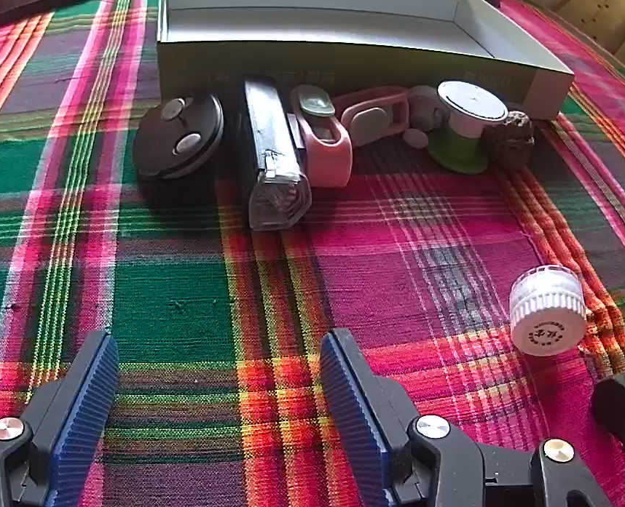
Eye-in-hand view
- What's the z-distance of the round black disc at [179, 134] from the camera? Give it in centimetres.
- About 15.9cm.
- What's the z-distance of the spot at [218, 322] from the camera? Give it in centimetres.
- About 13.2cm.
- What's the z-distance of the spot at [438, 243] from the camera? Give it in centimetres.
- About 16.8cm.
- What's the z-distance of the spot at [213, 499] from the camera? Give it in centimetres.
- About 9.9cm.
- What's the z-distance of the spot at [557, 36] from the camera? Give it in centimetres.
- About 40.5cm.
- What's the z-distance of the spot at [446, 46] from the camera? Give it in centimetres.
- About 29.4cm.
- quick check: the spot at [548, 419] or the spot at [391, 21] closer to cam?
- The spot at [548, 419].
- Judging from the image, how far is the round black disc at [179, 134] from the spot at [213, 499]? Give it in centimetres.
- About 12.6cm.
